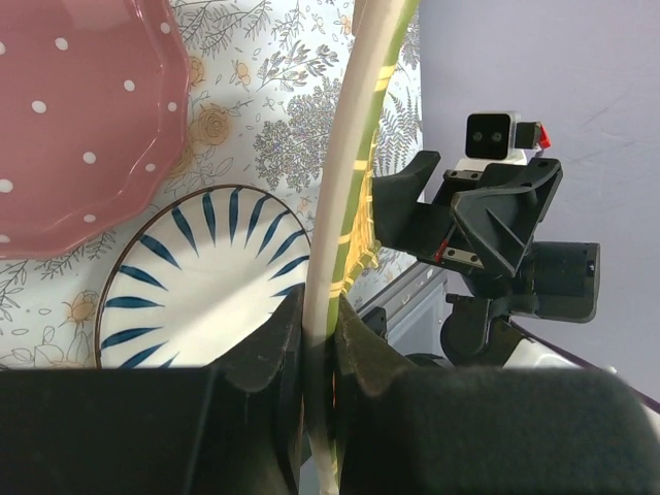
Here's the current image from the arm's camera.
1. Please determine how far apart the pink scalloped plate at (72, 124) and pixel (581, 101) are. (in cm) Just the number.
51.0
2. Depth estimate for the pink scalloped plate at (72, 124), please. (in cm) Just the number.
22.1
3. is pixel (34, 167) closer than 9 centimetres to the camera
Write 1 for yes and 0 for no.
0
